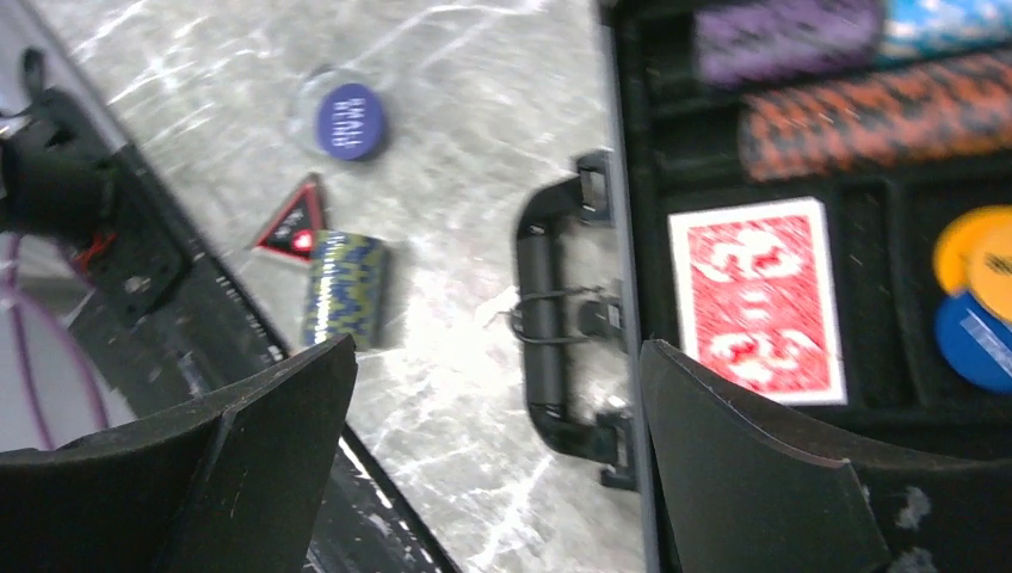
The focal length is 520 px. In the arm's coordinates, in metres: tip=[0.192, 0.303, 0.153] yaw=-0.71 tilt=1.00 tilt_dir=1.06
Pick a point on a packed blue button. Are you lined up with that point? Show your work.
Packed blue button: at (972, 340)
Going straight down, the gripper lands at: (574, 342)
Offset right in the picture ≈ 0.171 m
Offset up in the picture ≈ 0.001 m
Picture right, in the arm's axes = (cos(yaw), sin(yaw)) = (cos(-0.71), sin(-0.71)) = (0.758, -0.652)
Picture up, in the arm's axes = (-sin(yaw), cos(yaw)) = (0.652, 0.758)
Move = offset right * picture right + offset up * picture up = 0.171 * (0.758, -0.652) + 0.001 * (0.652, 0.758) = (0.130, -0.111) m
Goal = tip + move = (0.192, 0.303) + (0.130, -0.111) = (0.322, 0.192) m
Length of the move = sqrt(0.130^2 + (-0.111)^2) = 0.171 m
Lined up (within 0.02 m)? 0.171 >= 0.02, so no
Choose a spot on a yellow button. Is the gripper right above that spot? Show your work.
Yellow button: at (972, 245)
Going straight down, the gripper lands at: (574, 342)
Offset right in the picture ≈ 0.174 m
Offset up in the picture ≈ 0.041 m
Picture right, in the arm's axes = (cos(yaw), sin(yaw)) = (cos(-0.71), sin(-0.71)) = (0.758, -0.652)
Picture up, in the arm's axes = (-sin(yaw), cos(yaw)) = (0.652, 0.758)
Move = offset right * picture right + offset up * picture up = 0.174 * (0.758, -0.652) + 0.041 * (0.652, 0.758) = (0.159, -0.082) m
Goal = tip + move = (0.192, 0.303) + (0.159, -0.082) = (0.351, 0.221) m
Length of the move = sqrt(0.159^2 + (-0.082)^2) = 0.179 m
Lined up (within 0.02 m)? 0.179 >= 0.02, so no
